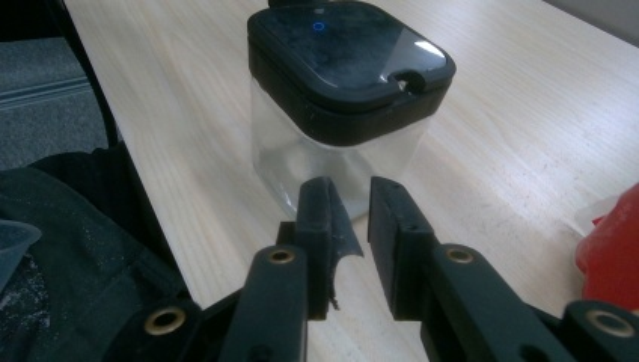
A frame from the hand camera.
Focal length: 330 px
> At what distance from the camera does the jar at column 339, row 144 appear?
Roughly 4.9 in.
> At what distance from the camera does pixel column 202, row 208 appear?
Roughly 7.1 in.
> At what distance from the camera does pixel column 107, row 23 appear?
Roughly 10.9 in.
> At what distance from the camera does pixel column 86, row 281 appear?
Roughly 8.3 in.
